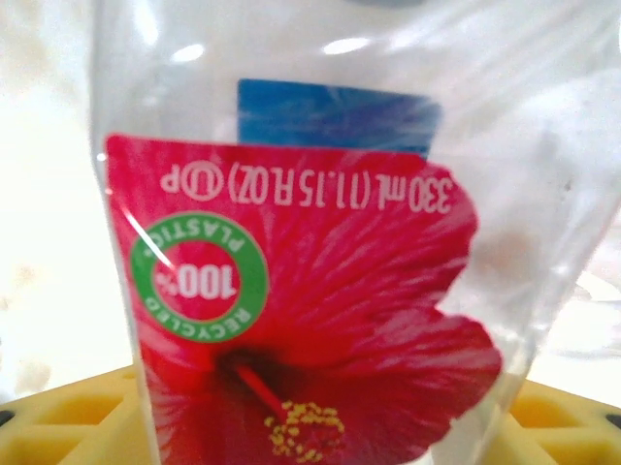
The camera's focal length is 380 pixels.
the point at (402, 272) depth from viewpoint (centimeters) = 6.0
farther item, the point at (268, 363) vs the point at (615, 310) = point at (615, 310)
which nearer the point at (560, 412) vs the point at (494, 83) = point at (560, 412)
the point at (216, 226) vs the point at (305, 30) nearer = point at (216, 226)
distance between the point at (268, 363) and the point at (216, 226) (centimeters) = 2.3
